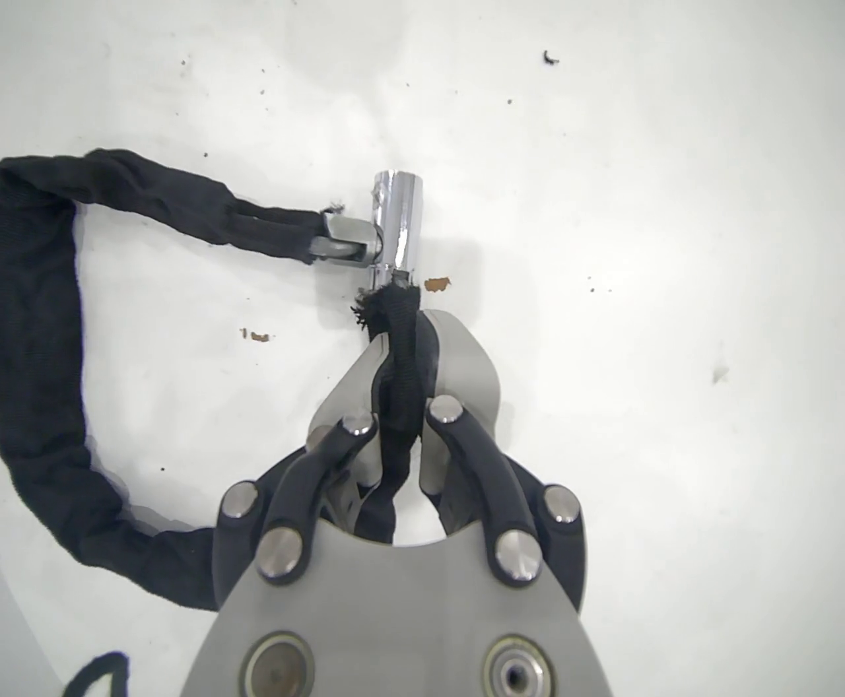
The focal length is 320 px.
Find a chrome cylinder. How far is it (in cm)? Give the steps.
Pixel: (397, 192)
Opposite edges: (394, 281), (399, 170)
Span in the image = √((399 − 394)² + (281 − 170)²) = 111 px
True span ≈ 3.9 cm
Depth = focal length × true span ÷ span in the image = 320 × 3.9 ÷ 111 = 11.2 cm
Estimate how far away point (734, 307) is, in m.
0.13
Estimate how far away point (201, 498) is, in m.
0.15
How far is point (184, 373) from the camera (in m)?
0.14
